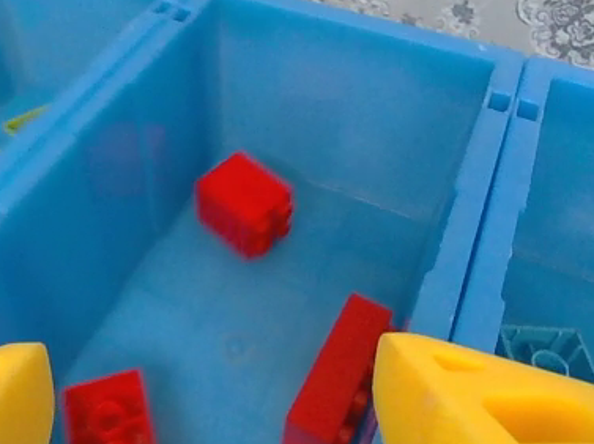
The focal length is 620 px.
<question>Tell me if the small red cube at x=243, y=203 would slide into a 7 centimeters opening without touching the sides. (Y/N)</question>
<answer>Y.</answer>
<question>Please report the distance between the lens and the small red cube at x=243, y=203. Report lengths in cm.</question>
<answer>30.6 centimeters.</answer>
